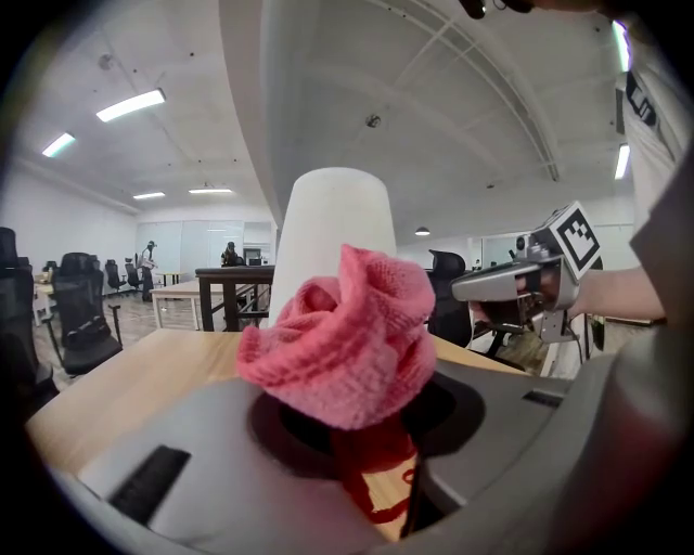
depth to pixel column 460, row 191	382 cm
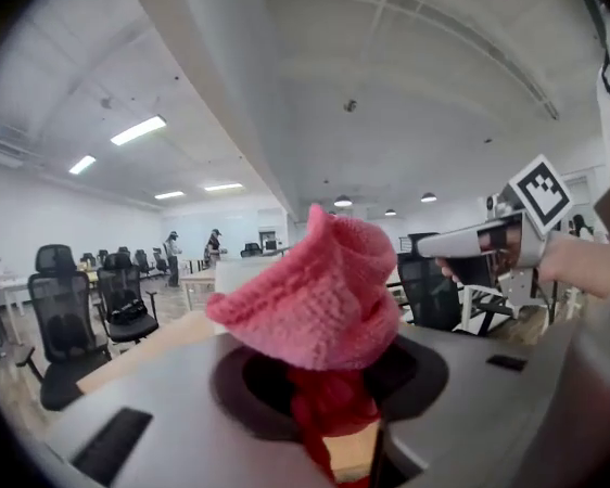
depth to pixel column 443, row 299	82 cm
